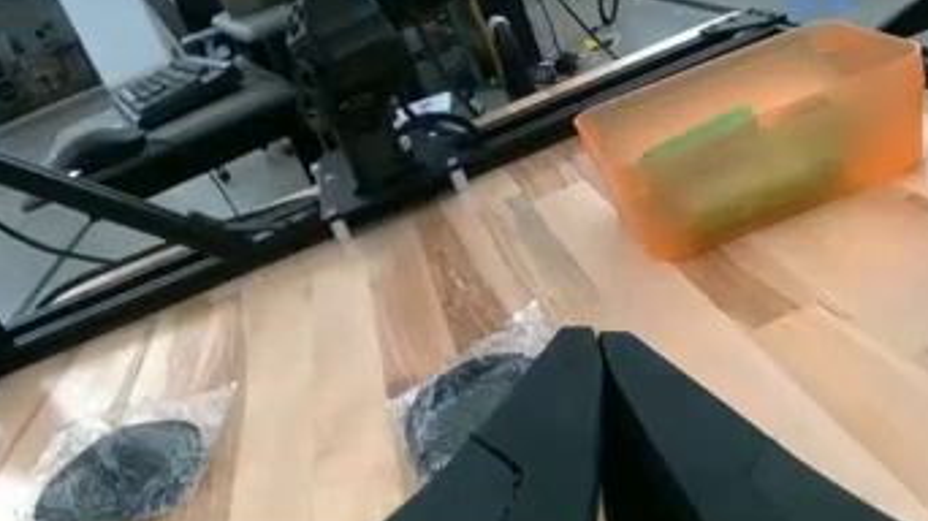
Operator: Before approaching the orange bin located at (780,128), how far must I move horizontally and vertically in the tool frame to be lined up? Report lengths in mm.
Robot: Right 132 millimeters / down 67 millimeters.
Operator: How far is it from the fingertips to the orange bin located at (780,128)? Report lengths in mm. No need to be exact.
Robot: 395 millimeters.
